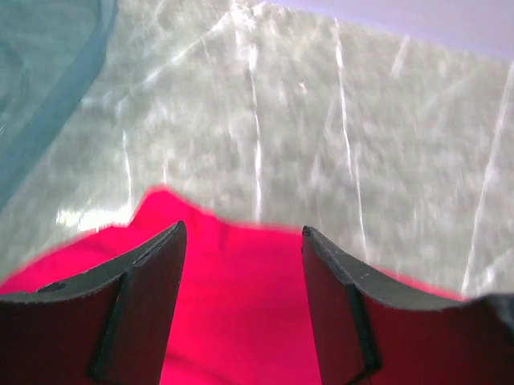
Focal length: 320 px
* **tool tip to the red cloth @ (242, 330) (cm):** 17
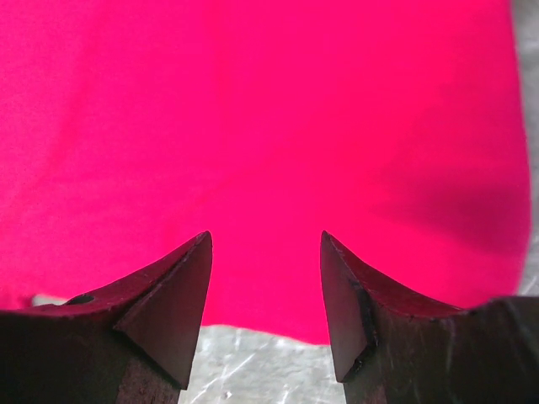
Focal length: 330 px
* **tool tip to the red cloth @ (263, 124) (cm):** 9
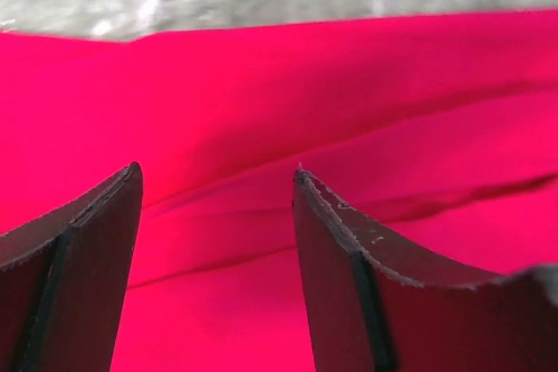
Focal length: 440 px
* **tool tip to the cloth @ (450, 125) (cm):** 13
